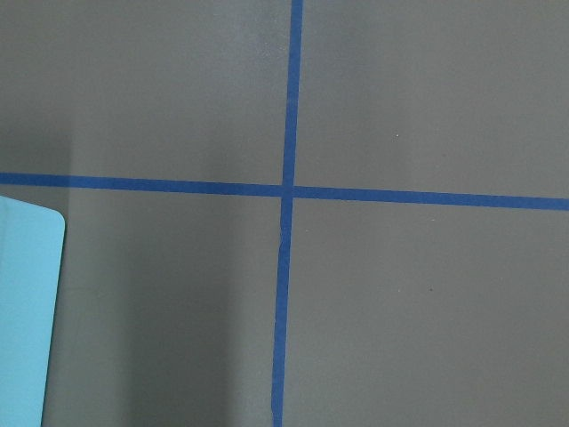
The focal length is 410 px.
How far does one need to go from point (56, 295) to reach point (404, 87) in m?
0.350

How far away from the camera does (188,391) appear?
0.346m

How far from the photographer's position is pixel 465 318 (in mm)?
350

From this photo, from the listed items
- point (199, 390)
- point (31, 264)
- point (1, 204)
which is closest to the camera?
point (1, 204)

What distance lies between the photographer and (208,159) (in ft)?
1.165

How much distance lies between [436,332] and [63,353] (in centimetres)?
31.7

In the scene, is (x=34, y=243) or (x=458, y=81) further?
(x=458, y=81)

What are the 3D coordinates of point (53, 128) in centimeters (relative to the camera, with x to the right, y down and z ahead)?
(-20.1, -7.3, 35.6)

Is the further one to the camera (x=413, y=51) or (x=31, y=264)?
(x=413, y=51)

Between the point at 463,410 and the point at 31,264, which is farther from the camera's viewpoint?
the point at 463,410

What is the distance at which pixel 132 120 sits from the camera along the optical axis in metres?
0.356

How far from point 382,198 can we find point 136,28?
0.862ft

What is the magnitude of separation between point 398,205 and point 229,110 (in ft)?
0.552

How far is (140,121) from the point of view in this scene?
356 millimetres

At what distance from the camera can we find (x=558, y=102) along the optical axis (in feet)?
1.179

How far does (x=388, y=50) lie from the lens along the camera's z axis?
0.361 m

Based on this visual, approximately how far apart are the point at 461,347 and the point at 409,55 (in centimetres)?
25.6

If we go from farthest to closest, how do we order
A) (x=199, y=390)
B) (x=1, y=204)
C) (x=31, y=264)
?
(x=199, y=390) > (x=31, y=264) > (x=1, y=204)

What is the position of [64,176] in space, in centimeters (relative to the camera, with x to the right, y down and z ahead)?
(-19.0, -3.1, 35.3)

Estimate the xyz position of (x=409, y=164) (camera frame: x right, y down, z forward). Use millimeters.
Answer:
(108, -42, 356)

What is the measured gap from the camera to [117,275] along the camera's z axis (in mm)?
350

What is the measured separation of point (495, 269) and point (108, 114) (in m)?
0.360

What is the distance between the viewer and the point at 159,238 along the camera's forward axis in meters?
0.351
